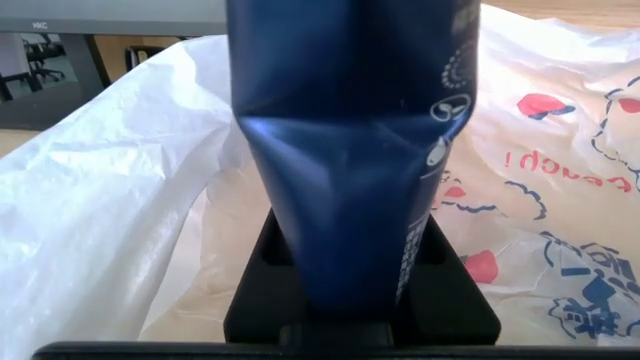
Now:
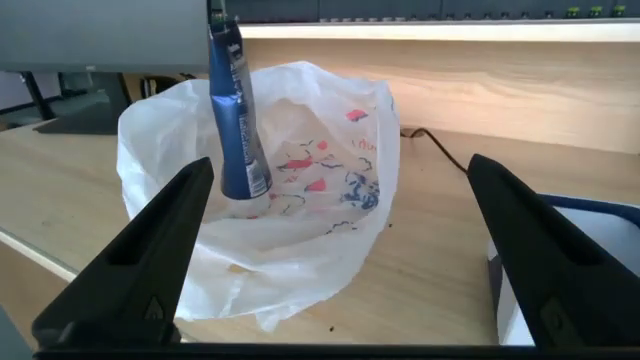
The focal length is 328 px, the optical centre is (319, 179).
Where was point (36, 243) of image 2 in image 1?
out of view
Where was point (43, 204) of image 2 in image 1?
out of view
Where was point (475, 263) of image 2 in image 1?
out of view
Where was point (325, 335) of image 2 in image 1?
out of view
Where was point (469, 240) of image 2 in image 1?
out of view
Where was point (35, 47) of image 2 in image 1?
out of view
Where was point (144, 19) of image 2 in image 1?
out of view
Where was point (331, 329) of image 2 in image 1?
out of view
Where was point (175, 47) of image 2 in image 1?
out of view
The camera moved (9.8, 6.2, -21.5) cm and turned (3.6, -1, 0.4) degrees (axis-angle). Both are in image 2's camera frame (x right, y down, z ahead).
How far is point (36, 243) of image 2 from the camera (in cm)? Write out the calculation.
Same point in image 1: out of view, so can't triangulate
Depth by eye ≈ 33.7 cm
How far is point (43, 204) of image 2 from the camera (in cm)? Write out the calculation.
Same point in image 1: out of view, so can't triangulate
Depth by eye ≈ 39.9 cm
